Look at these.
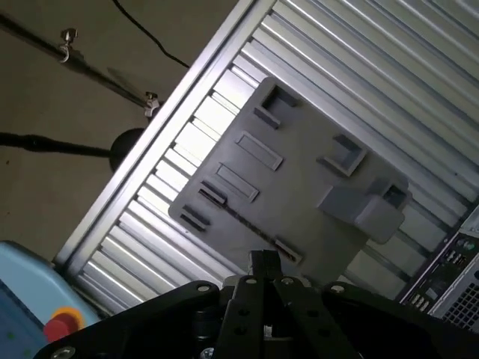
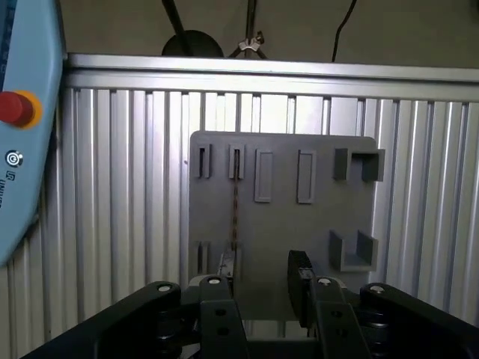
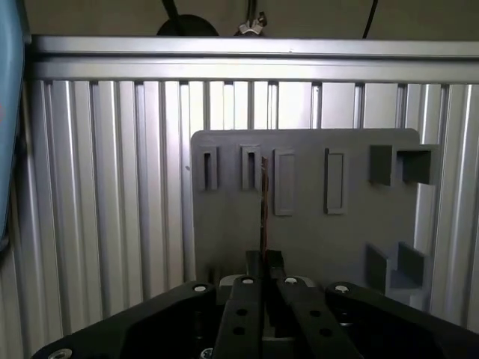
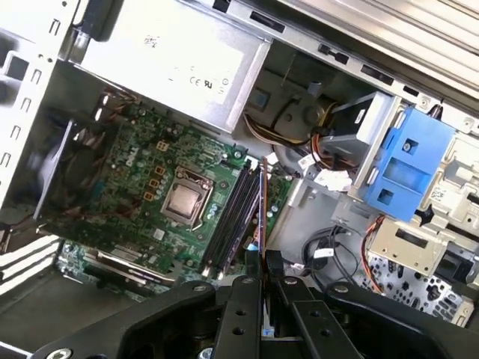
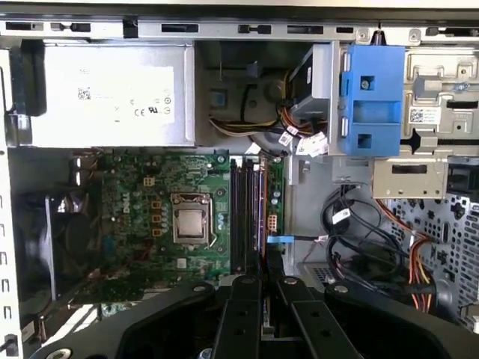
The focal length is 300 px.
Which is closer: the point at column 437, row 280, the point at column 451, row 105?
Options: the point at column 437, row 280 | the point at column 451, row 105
the point at column 451, row 105
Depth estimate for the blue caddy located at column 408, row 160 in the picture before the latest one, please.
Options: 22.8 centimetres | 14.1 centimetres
22.8 centimetres
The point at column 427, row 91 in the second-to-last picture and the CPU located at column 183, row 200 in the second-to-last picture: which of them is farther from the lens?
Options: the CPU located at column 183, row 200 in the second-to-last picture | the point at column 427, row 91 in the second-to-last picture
the CPU located at column 183, row 200 in the second-to-last picture
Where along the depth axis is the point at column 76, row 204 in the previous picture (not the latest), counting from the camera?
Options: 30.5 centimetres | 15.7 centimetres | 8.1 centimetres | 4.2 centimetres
30.5 centimetres
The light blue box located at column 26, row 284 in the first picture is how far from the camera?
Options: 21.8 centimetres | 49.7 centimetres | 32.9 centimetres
32.9 centimetres
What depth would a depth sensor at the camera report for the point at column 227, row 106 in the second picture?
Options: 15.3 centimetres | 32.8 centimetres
32.8 centimetres
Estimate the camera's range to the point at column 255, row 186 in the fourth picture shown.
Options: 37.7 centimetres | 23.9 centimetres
37.7 centimetres
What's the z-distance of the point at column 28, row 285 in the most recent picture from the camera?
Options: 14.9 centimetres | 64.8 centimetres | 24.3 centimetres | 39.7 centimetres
24.3 centimetres
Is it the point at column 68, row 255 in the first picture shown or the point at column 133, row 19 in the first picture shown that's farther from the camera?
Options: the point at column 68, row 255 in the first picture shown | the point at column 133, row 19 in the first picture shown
the point at column 133, row 19 in the first picture shown
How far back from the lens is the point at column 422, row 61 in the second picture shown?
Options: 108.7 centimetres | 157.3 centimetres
108.7 centimetres
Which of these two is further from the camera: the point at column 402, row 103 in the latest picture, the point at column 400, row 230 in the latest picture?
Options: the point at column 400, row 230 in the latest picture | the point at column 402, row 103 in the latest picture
the point at column 400, row 230 in the latest picture
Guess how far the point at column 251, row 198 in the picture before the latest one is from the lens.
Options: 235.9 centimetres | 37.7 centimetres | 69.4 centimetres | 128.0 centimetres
37.7 centimetres
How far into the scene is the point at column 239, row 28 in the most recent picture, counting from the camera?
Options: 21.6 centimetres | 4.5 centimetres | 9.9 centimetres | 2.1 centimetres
21.6 centimetres
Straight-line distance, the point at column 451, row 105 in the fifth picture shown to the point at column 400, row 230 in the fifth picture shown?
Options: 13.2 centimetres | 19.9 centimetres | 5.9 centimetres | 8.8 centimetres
19.9 centimetres
